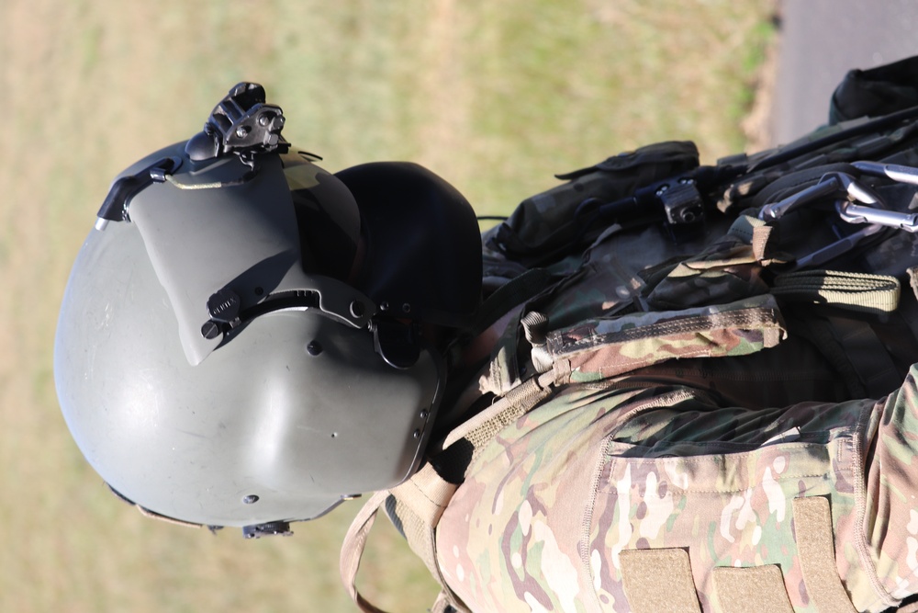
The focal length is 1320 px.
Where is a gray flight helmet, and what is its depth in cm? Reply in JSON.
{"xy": [260, 326], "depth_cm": 89.2}
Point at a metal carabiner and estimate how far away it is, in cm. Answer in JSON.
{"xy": [819, 194], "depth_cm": 92.0}
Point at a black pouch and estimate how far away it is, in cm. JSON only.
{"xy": [583, 187], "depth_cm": 107.7}
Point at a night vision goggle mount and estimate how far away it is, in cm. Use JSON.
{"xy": [211, 142], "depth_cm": 94.1}
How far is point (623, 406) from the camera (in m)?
0.87
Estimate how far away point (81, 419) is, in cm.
95.6
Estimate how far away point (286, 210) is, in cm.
91.7
